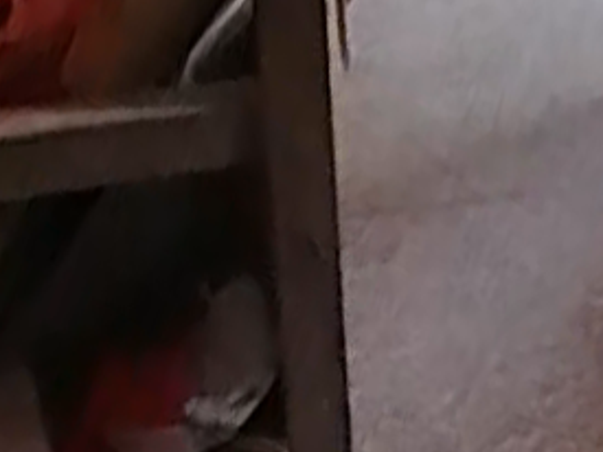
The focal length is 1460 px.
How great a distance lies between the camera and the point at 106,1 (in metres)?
0.610

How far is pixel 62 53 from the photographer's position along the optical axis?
0.626 m

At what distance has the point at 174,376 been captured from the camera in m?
0.802

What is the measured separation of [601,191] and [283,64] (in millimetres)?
610

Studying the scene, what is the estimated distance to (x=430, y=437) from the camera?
78.8 cm

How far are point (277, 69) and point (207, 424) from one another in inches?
10.42

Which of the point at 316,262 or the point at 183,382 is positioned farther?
the point at 183,382

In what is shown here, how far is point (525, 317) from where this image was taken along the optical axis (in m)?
0.900

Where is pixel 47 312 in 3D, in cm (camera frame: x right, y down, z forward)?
(-14.0, 4.7, 80.8)

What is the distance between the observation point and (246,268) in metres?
0.805

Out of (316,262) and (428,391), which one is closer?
(316,262)

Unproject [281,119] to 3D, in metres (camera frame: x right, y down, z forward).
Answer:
(-0.008, -0.044, 0.596)

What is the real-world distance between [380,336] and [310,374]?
0.284 meters

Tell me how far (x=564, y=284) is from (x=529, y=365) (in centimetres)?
14.0

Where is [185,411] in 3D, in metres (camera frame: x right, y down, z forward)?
(-0.062, 0.099, 0.790)

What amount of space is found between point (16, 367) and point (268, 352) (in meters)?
0.136

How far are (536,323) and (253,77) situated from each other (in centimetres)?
35.8

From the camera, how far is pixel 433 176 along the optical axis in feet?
3.772

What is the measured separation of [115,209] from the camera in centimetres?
81.4

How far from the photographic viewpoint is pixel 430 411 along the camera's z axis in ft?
2.681

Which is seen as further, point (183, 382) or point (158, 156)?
point (183, 382)
